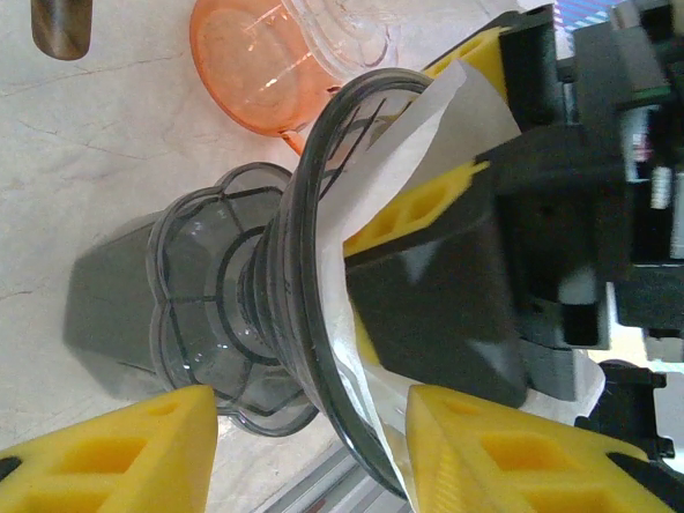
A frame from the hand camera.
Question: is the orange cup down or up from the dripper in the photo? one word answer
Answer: up

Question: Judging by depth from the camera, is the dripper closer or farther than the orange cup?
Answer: closer

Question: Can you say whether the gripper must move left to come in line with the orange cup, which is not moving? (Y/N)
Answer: Y

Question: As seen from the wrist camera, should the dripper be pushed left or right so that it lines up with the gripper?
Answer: right

